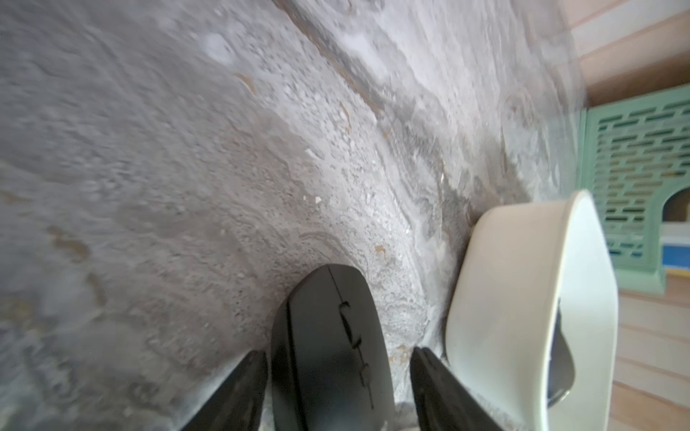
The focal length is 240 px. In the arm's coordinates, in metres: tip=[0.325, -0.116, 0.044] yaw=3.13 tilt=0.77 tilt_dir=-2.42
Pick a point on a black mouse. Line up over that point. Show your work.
Black mouse: at (329, 317)
Where the gripper would land: (339, 357)
Error right in the image ≈ -0.001 m
Error up in the image ≈ 0.013 m
Image right, in the arm's axes = (cos(yaw), sin(yaw)) = (cos(3.13), sin(3.13)) = (-1.000, 0.012)
Image up, in the arm's axes = (-sin(yaw), cos(yaw)) = (-0.012, -1.000)
Move = error right × image right + error up × image up = -0.001 × (-1.000, 0.012) + 0.013 × (-0.012, -1.000) = (0.001, -0.013) m
New position = tip + move = (0.325, -0.116) + (0.001, -0.013) = (0.326, -0.129) m
Length of the move = √(0.001² + (-0.013)²) = 0.013 m
Lined up before the move (within 0.02 m)? 0.013 < 0.02, so yes
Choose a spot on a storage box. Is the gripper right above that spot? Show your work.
Storage box: at (504, 279)
Where the gripper would land: (339, 357)
Error right in the image ≈ 0.122 m
Error up in the image ≈ 0.013 m
Image right, in the arm's axes = (cos(yaw), sin(yaw)) = (cos(3.13), sin(3.13)) = (-1.000, 0.012)
Image up, in the arm's axes = (-sin(yaw), cos(yaw)) = (-0.012, -1.000)
Move = error right × image right + error up × image up = 0.122 × (-1.000, 0.012) + 0.013 × (-0.012, -1.000) = (-0.122, -0.012) m
New position = tip + move = (0.325, -0.116) + (-0.122, -0.012) = (0.203, -0.128) m
Length of the move = √((-0.122)² + (-0.012)²) = 0.123 m
Lined up (within 0.02 m)? 0.123 ≥ 0.02, so no
